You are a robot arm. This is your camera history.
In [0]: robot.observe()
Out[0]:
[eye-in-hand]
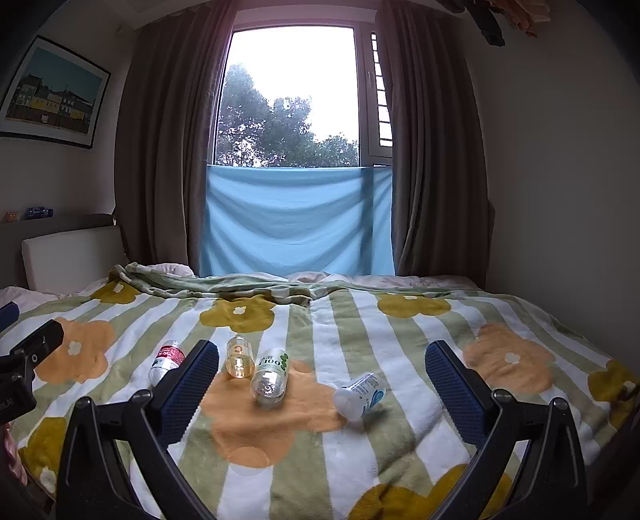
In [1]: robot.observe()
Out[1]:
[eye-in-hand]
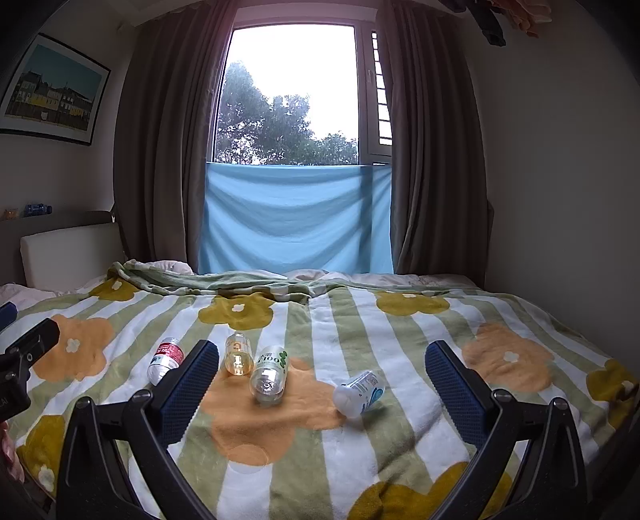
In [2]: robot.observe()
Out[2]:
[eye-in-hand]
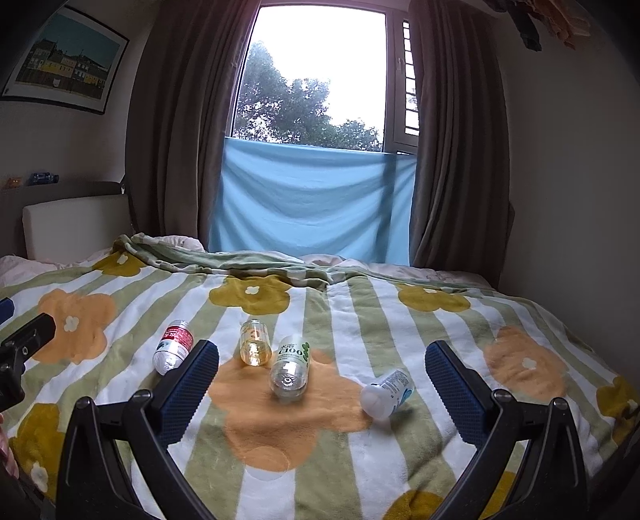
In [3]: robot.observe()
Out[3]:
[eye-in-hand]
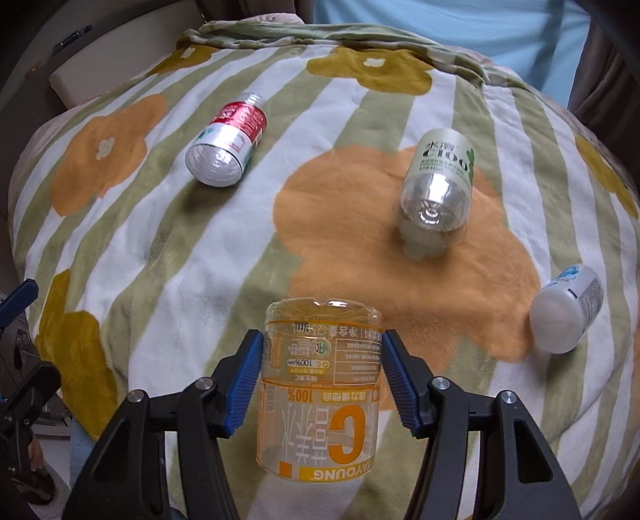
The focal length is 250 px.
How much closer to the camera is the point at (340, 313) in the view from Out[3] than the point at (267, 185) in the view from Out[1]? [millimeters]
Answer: 1155 mm.
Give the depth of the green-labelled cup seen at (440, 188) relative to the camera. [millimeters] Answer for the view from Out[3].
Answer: About 167 mm.
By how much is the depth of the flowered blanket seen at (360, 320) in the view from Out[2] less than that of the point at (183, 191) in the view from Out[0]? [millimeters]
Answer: 432 mm.
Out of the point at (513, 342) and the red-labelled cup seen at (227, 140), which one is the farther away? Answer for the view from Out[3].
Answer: The red-labelled cup seen at (227, 140).
